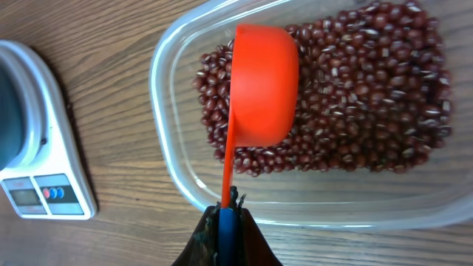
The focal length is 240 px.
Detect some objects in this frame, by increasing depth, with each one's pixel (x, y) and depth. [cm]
1. clear plastic container: [438, 192]; 15.6 cm
2. white digital kitchen scale: [46, 179]; 28.4 cm

